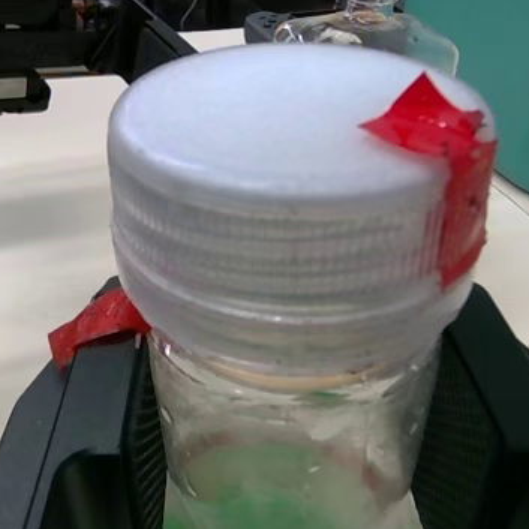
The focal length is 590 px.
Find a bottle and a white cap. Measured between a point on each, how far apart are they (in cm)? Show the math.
Bottle: at (351, 297), depth ≈ 5.3 cm
White cap: at (243, 288), depth ≈ 5.3 cm
Offset across the image ≈ 1.0 cm
Depth offset = 5.3 − 5.3 = 0.0 cm
Straight-line distance = √(offset across the image² + depth offset²) = √(1.0² + 0.0²) = 1.0 cm
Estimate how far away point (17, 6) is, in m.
0.161
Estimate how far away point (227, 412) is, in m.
0.064
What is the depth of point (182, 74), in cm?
6.8
